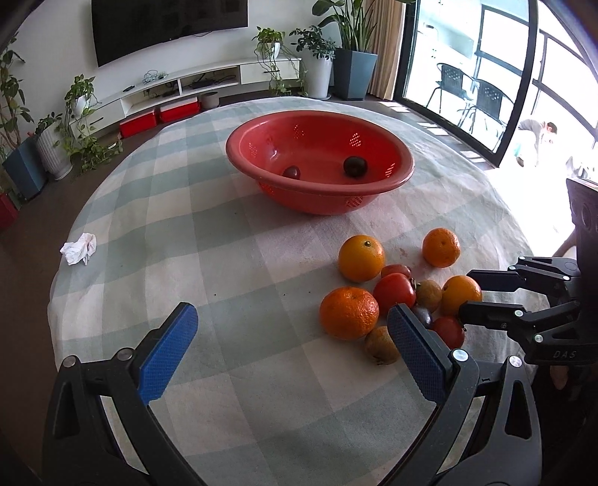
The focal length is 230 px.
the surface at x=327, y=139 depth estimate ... 297 mm
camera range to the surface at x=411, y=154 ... 209 mm
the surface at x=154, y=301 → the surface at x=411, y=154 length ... 282 mm
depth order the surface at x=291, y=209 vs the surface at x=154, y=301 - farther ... the surface at x=291, y=209
